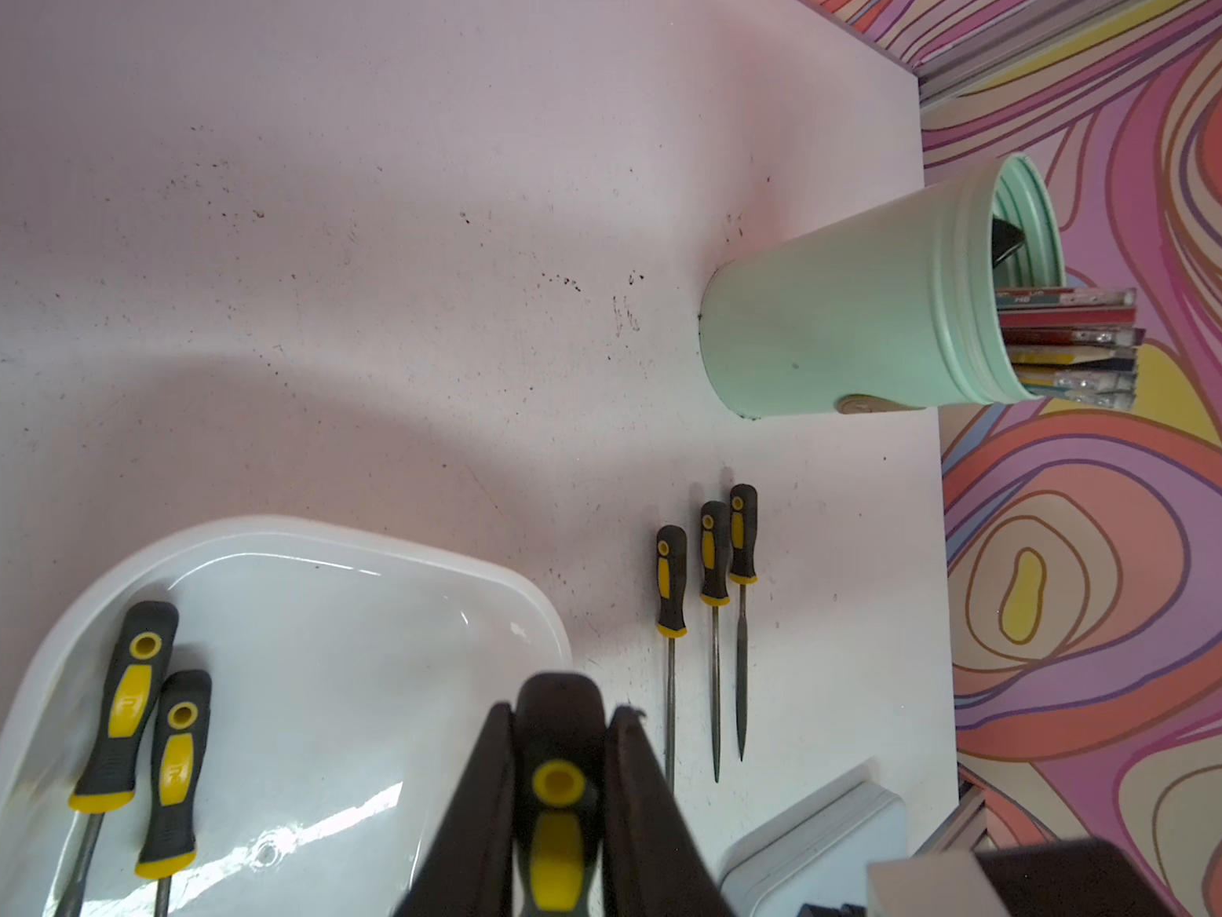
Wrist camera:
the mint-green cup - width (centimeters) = 9.9
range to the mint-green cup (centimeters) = 27.1
